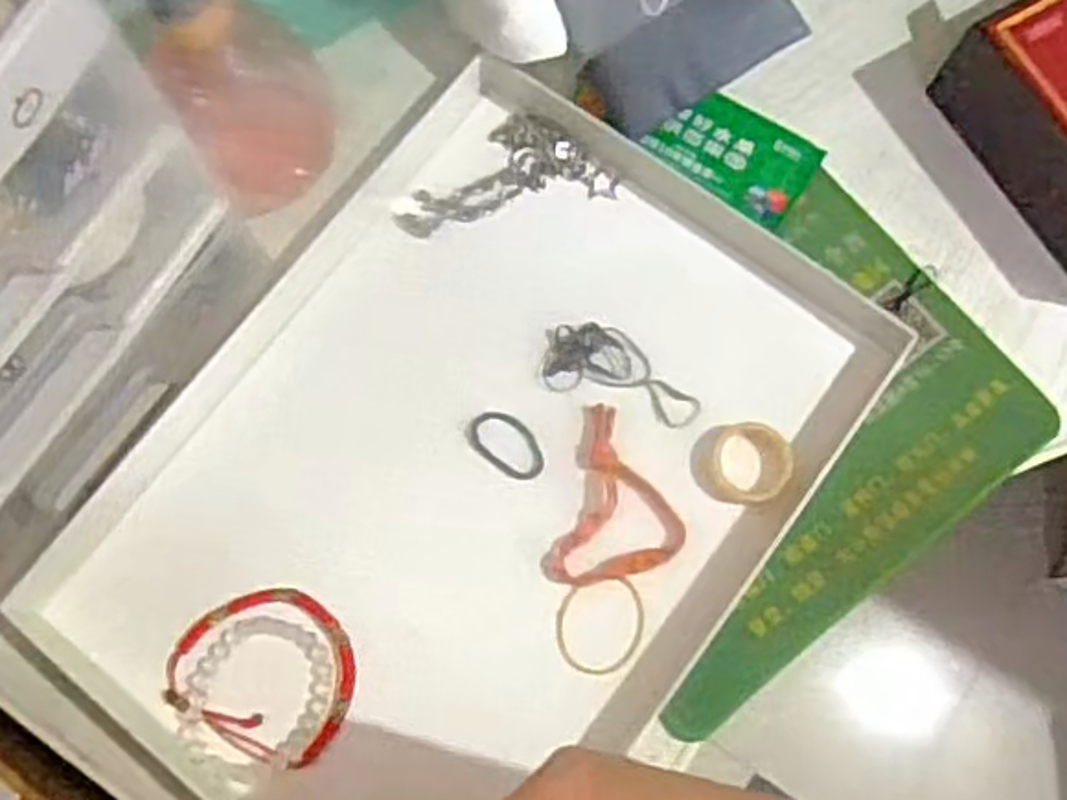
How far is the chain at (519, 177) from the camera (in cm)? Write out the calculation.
Edges: (393, 220), (614, 174)
Physical size ≈ 11.5 cm
Size in pixels = √((614 − 393)² + (220 − 174)²) = 226 px
Focal length ≈ 1070 px
Distance = focal length × physical size ÷ size in pixels = 1070 × 11.5 ÷ 226 = 54.4 cm
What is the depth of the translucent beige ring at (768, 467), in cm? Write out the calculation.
Edges: (750, 422), (750, 505)
Physical size ≈ 3.8 cm
Size in pixels = 505 − 422 = 83 px
Distance = focal length × physical size ÷ size in pixels = 1070 × 3.8 ÷ 83 = 49.0 cm
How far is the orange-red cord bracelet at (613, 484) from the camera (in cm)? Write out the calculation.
Edges: (604, 403), (604, 582)
Physical size ≈ 8.2 cm
Size in pixels = 582 − 403 = 179 px
Distance = focal length × physical size ÷ size in pixels = 1070 × 8.2 ÷ 179 = 49.0 cm
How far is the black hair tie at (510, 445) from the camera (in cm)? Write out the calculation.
Edges: (474, 417), (541, 473)
Physical size ≈ 4.1 cm
Size in pixels = √((541 − 474)² + (473 − 417)²) = 87 px
Distance = focal length × physical size ÷ size in pixels = 1070 × 4.1 ÷ 87 = 50.4 cm
